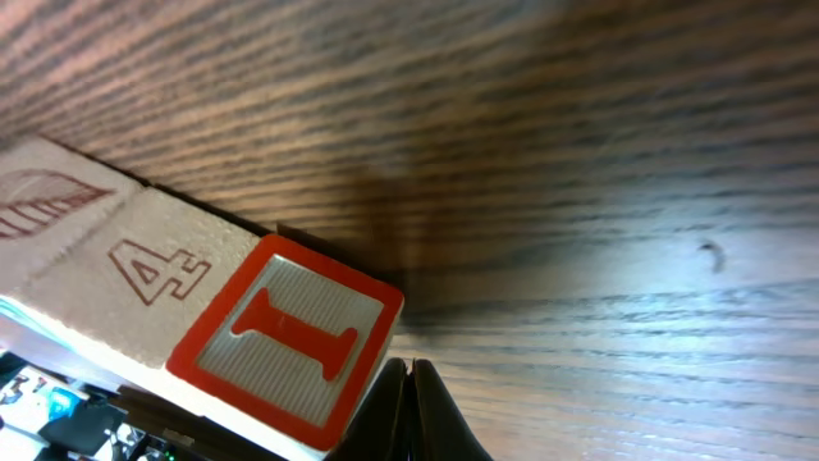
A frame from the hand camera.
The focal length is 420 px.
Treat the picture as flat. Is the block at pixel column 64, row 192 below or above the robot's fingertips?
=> above
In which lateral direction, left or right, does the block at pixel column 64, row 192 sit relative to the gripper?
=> left
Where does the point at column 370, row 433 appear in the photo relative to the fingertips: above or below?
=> below
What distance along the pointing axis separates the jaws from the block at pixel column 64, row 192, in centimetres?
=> 0.7
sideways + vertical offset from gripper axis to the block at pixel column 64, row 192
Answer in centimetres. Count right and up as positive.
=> (-7.0, 4.3)
